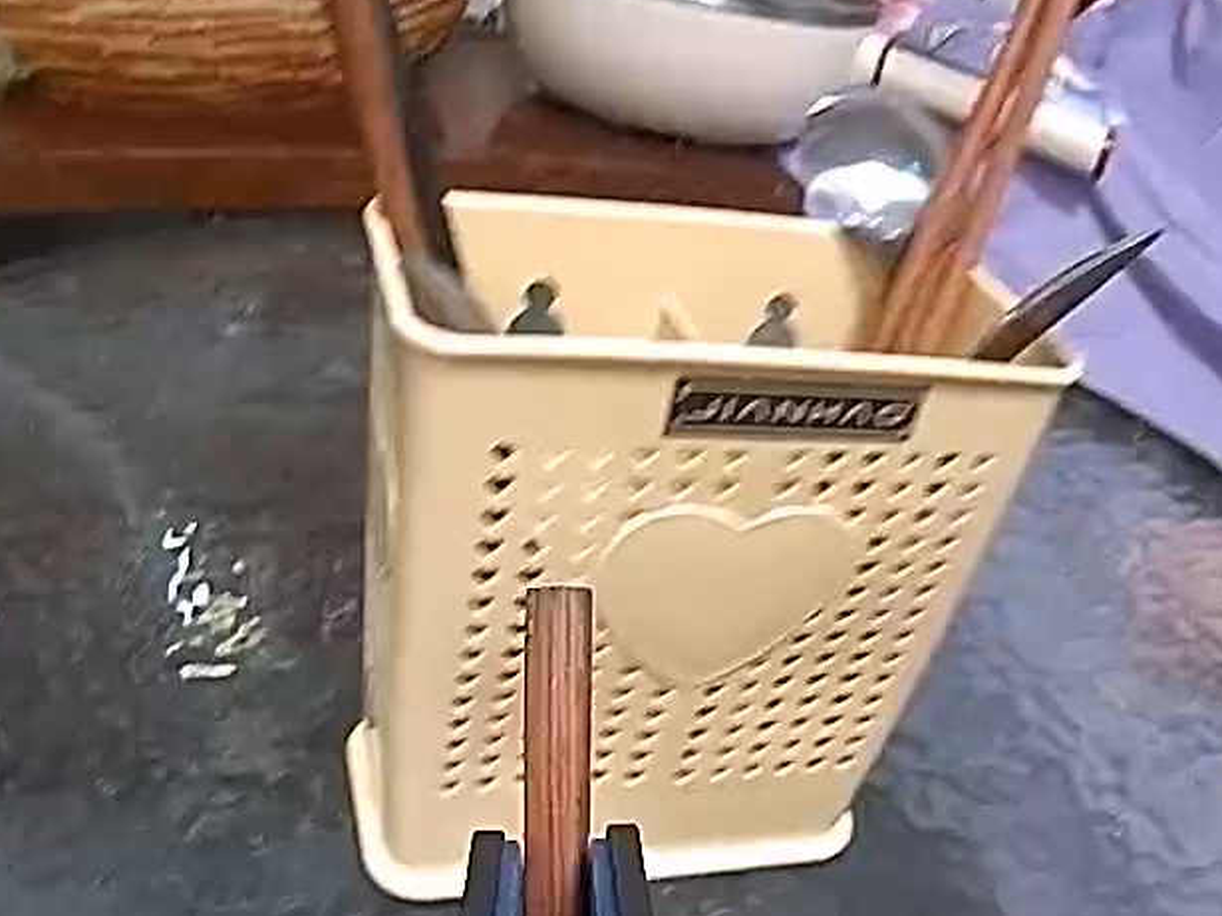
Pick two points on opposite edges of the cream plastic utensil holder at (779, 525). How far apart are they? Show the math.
True size ≈ 16.8 cm
Edges: (701, 870), (724, 213)
Apparent size = √((724 - 701)² + (870 - 213)²) = 657 px
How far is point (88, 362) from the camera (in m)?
0.48
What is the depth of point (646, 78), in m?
0.78
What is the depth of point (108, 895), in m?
0.28
